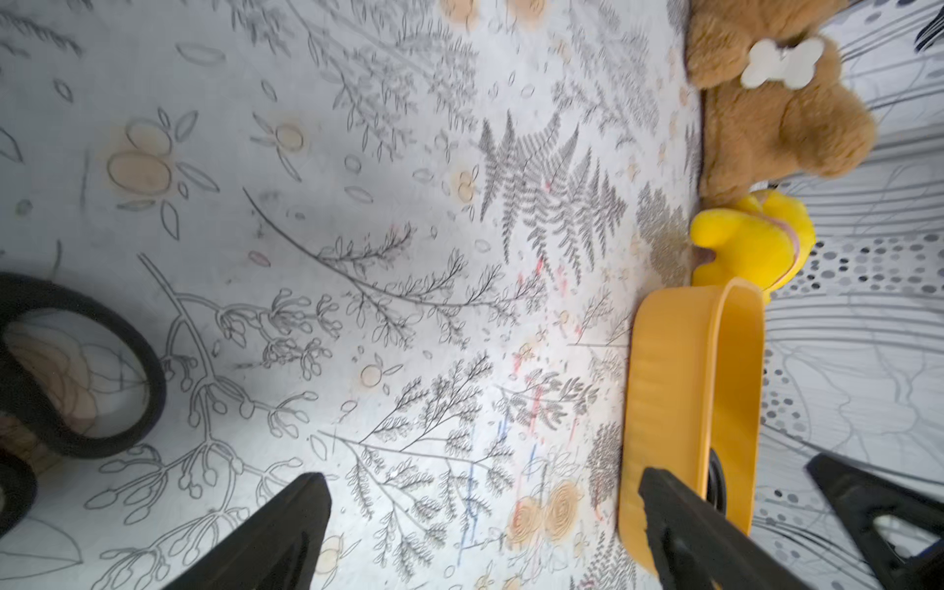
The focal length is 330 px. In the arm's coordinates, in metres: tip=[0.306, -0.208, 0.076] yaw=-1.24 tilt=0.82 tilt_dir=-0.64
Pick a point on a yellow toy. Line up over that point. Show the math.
Yellow toy: at (758, 236)
Going straight down, the gripper lands at: (379, 417)
Gap right in the picture ≈ 0.356 m
Gap up in the picture ≈ 0.094 m
Picture right, in the arm's axes = (cos(yaw), sin(yaw)) = (cos(-1.24), sin(-1.24)) = (0.325, -0.946)
Picture up, in the arm's axes = (-sin(yaw), cos(yaw)) = (0.946, 0.325)
Move = gap right · picture right + gap up · picture up = 0.356 · (0.325, -0.946) + 0.094 · (0.946, 0.325) = (0.205, -0.306) m
New position = tip + move = (0.306, -0.208) + (0.205, -0.306) = (0.511, -0.514) m
Distance to move = √(0.205² + (-0.306)²) = 0.368 m
Already lined up (within 0.02 m)? 0.368 ≥ 0.02, so no
